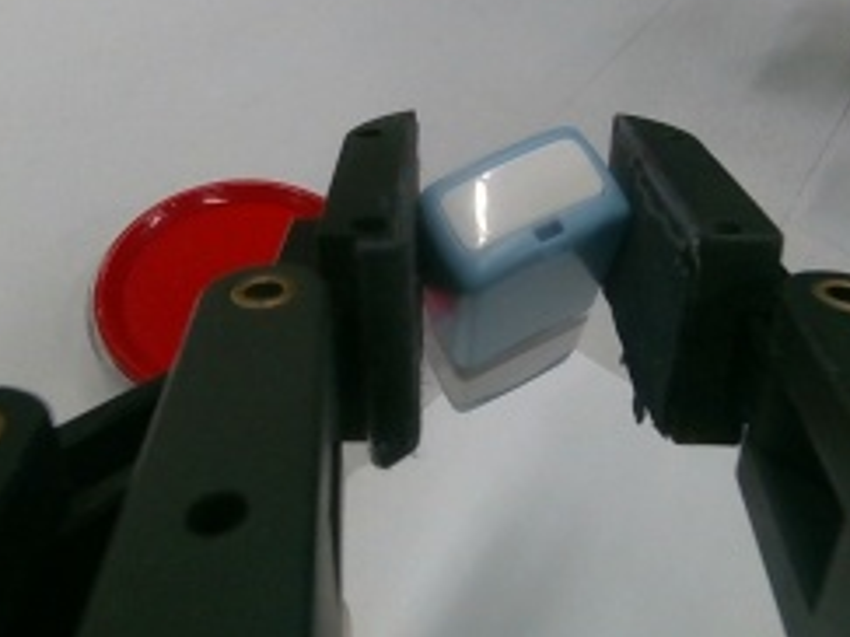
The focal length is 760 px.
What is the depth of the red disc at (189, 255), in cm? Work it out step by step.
True size ≈ 6.5 cm
Edges: (103, 342), (262, 184)
Apparent size = √((262 − 103)² + (342 − 184)²) = 224 px
Distance from the camera = focal length × true size / apparent size = 760 × 6.5 / 224 = 22.1 cm
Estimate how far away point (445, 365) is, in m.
0.12
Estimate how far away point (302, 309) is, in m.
0.07
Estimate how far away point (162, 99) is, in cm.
26.9
